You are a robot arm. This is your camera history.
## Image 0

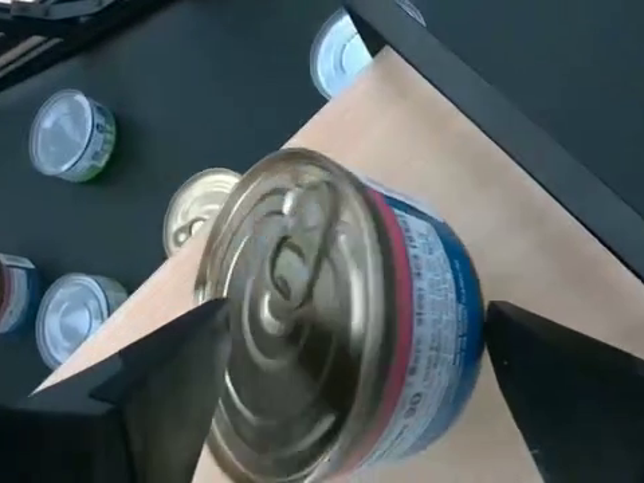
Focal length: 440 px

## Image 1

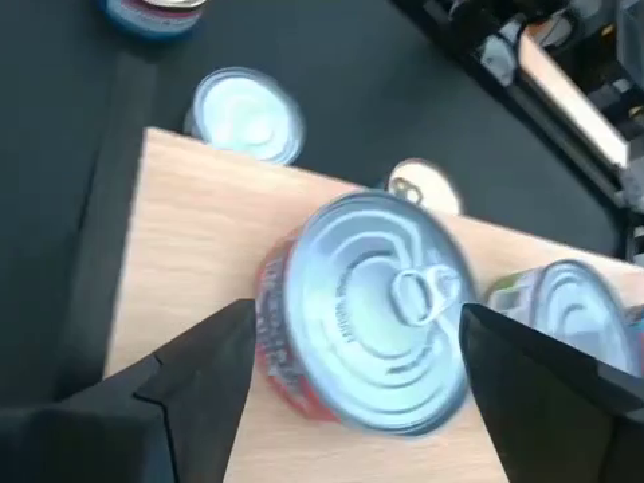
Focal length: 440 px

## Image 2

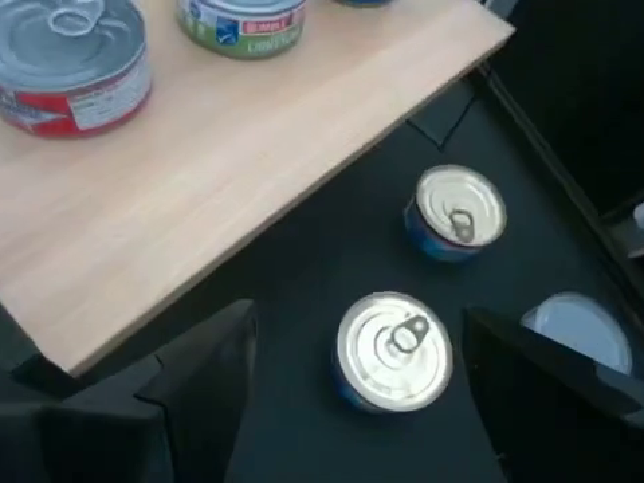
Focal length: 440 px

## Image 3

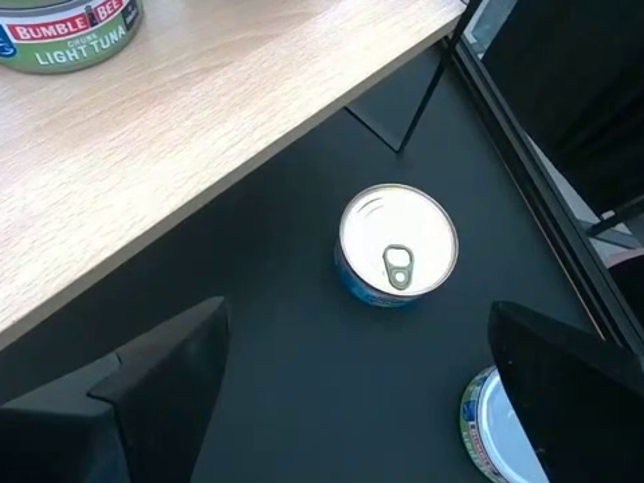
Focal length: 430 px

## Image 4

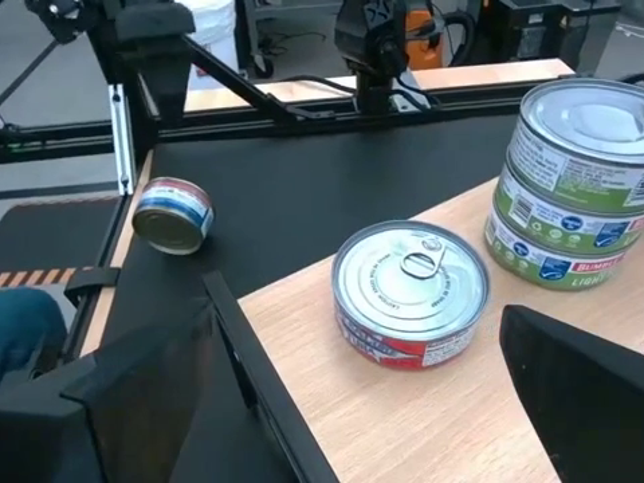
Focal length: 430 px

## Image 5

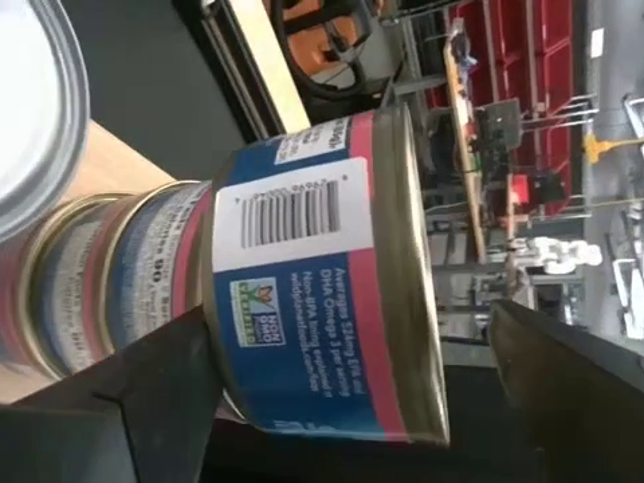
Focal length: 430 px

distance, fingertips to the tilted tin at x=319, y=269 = 2.8 centimeters.
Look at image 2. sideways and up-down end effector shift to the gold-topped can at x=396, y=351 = 4.3 centimeters right; 12.5 centimeters down.
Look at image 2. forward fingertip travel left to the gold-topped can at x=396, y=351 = 17.0 centimeters.
